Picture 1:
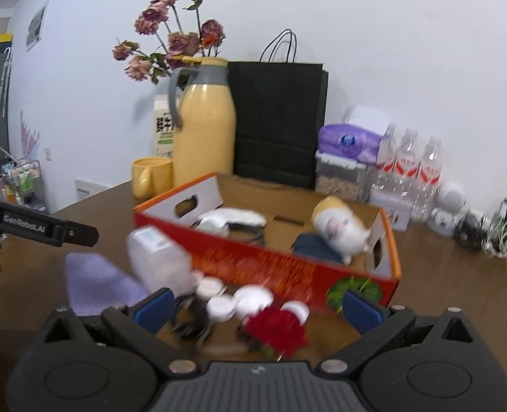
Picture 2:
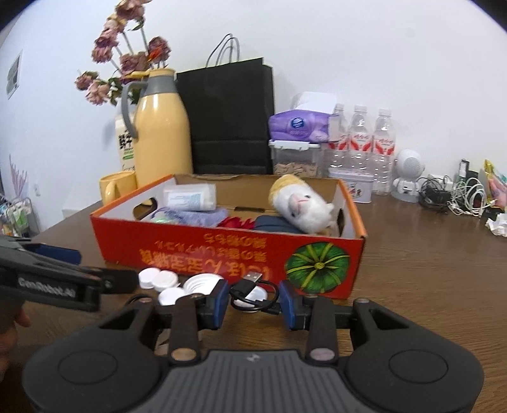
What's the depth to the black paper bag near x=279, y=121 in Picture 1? That's 57.6 centimetres.
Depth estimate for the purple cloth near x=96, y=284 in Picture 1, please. The purple cloth near x=96, y=284 in Picture 1 sits about 25.2 centimetres away.
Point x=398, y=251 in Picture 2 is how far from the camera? 29.6 centimetres, roughly.
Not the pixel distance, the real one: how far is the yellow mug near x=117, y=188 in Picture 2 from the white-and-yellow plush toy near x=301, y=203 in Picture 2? It comes to 40.9 centimetres.
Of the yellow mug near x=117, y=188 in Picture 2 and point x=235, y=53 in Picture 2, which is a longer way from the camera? The farther one is point x=235, y=53 in Picture 2.
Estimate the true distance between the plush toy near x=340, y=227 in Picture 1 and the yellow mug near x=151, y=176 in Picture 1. Just about 39.8 centimetres.
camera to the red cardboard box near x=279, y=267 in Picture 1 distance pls Depth: 25.9 centimetres.
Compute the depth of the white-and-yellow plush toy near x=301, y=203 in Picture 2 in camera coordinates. Looks like 26.7 centimetres.
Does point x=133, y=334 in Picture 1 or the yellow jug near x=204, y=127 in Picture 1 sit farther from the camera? The yellow jug near x=204, y=127 in Picture 1, it's more distant.
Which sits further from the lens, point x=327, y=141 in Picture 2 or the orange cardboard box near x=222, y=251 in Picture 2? I think point x=327, y=141 in Picture 2.
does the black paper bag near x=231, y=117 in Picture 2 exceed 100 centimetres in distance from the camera no
